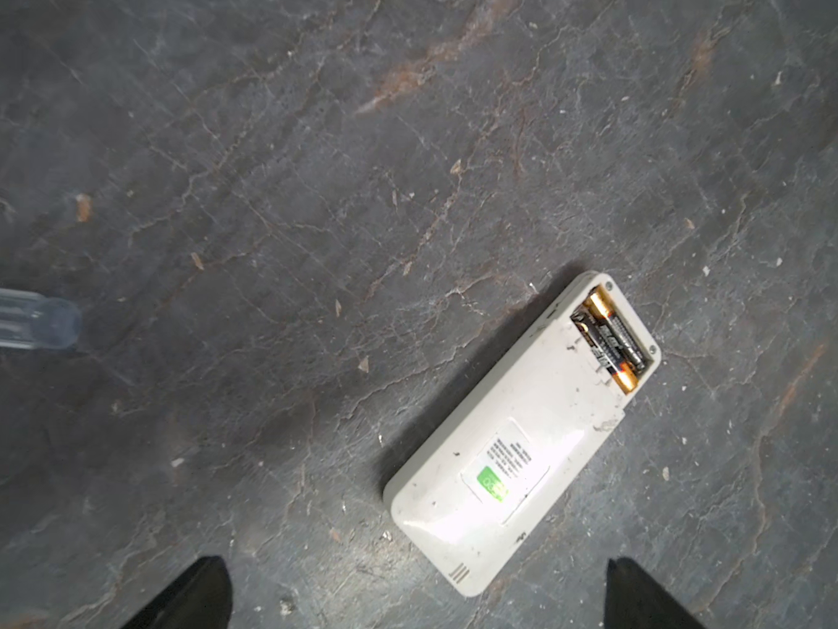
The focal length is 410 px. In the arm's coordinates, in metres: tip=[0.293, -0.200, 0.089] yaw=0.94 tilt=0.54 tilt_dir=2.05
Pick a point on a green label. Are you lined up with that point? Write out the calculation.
Green label: at (493, 484)
Where the gripper would land: (357, 483)
Gap right in the image ≈ 0.052 m
Gap up in the image ≈ 0.000 m
Image right, in the arm's axes = (cos(yaw), sin(yaw)) = (cos(0.94), sin(0.94)) = (0.590, 0.808)
Image up, in the arm's axes = (-sin(yaw), cos(yaw)) = (-0.808, 0.590)
Move = gap right × image right + gap up × image up = 0.052 × (0.590, 0.808) + 0.000 × (-0.808, 0.590) = (0.031, 0.042) m
New position = tip + move = (0.293, -0.200) + (0.031, 0.042) = (0.324, -0.158) m
Length of the move = √(0.031² + 0.042²) = 0.052 m
Lined up (within 0.02 m)? 0.052 ≥ 0.02, so no
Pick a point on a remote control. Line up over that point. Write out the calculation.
Remote control: at (512, 440)
Where the gripper would land: (357, 483)
Gap right in the image ≈ 0.061 m
Gap up in the image ≈ 0.016 m
Image right, in the arm's axes = (cos(yaw), sin(yaw)) = (cos(0.94), sin(0.94)) = (0.590, 0.808)
Image up, in the arm's axes = (-sin(yaw), cos(yaw)) = (-0.808, 0.590)
Move = gap right × image right + gap up × image up = 0.061 × (0.590, 0.808) + 0.016 × (-0.808, 0.590) = (0.023, 0.059) m
New position = tip + move = (0.293, -0.200) + (0.023, 0.059) = (0.316, -0.141) m
Length of the move = √(0.023² + 0.059²) = 0.063 m
Lined up before moving (within 0.02 m)? 0.063 ≥ 0.02, so no
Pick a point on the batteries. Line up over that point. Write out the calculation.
Batteries: at (610, 342)
Where the gripper would land: (357, 483)
Gap right in the image ≈ 0.111 m
Gap up in the image ≈ 0.054 m
Image right, in the arm's axes = (cos(yaw), sin(yaw)) = (cos(0.94), sin(0.94)) = (0.590, 0.808)
Image up, in the arm's axes = (-sin(yaw), cos(yaw)) = (-0.808, 0.590)
Move = gap right × image right + gap up × image up = 0.111 × (0.590, 0.808) + 0.054 × (-0.808, 0.590) = (0.022, 0.122) m
New position = tip + move = (0.293, -0.200) + (0.022, 0.122) = (0.315, -0.078) m
Length of the move = √(0.022² + 0.122²) = 0.124 m
Lined up before moving (within 0.02 m)? 0.124 ≥ 0.02, so no
